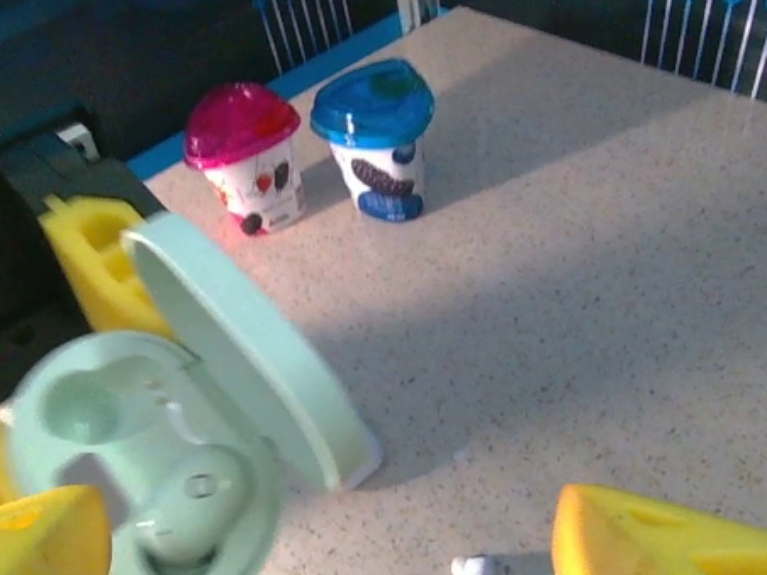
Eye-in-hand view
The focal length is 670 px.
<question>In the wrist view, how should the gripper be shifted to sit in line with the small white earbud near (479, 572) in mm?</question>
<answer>right 80, down 217</answer>
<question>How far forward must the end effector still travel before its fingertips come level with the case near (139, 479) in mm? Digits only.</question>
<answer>22</answer>
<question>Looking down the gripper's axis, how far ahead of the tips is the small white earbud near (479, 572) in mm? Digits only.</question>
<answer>169</answer>
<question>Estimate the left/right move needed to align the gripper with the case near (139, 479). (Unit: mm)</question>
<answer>left 34</answer>
